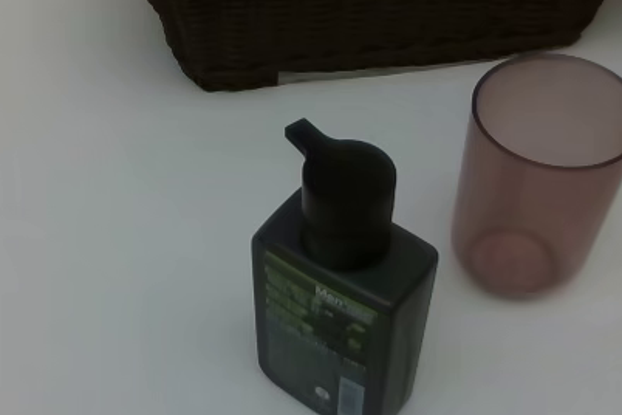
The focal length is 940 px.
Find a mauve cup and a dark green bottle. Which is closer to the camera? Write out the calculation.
Mauve cup: at (543, 174), depth ≈ 36.3 cm
Dark green bottle: at (344, 301), depth ≈ 32.8 cm
Depths: 32.8 < 36.3
Answer: dark green bottle
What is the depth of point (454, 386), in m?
0.42
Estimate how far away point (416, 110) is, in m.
0.53
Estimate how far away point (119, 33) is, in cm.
57.5
